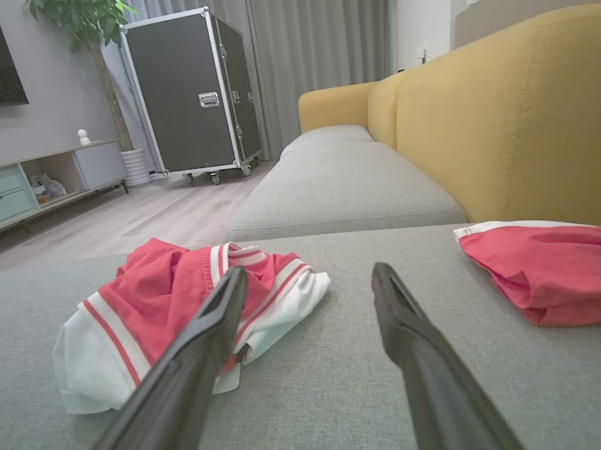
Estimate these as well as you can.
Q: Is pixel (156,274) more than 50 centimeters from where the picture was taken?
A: No
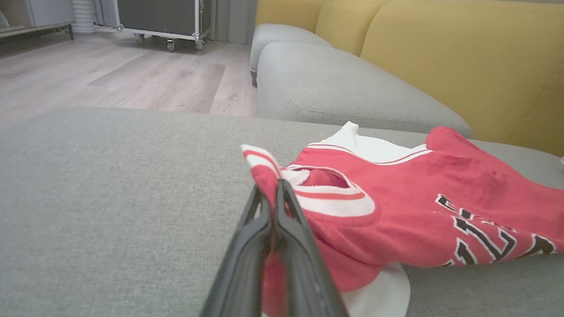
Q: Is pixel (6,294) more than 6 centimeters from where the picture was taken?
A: Yes
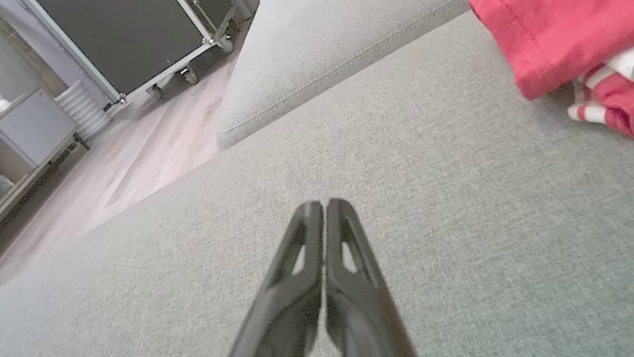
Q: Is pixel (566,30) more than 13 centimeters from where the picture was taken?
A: Yes
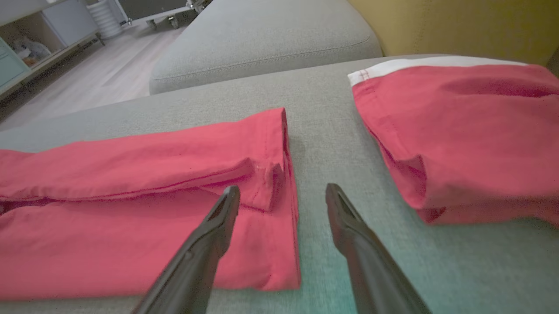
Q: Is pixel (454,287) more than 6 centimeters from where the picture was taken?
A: Yes
